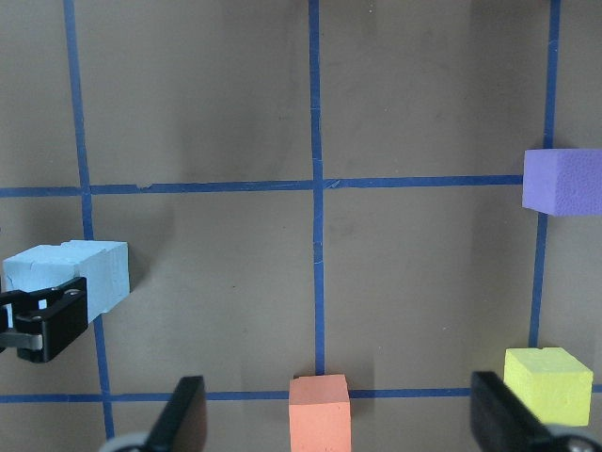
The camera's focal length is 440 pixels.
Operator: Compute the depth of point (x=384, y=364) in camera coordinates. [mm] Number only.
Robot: 490
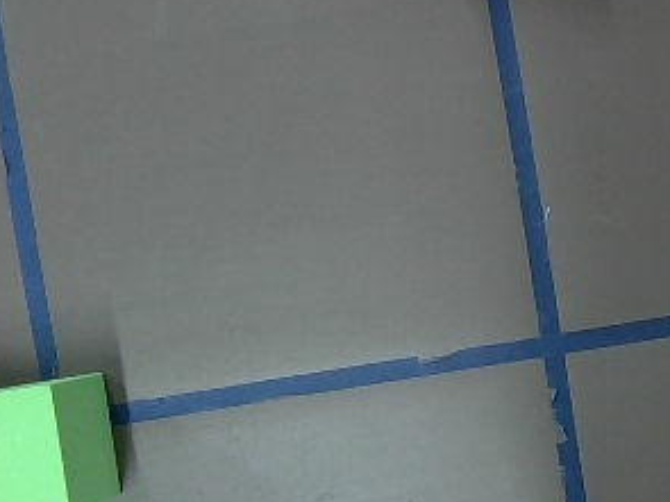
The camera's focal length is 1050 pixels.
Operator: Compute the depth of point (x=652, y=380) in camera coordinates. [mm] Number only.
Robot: 483
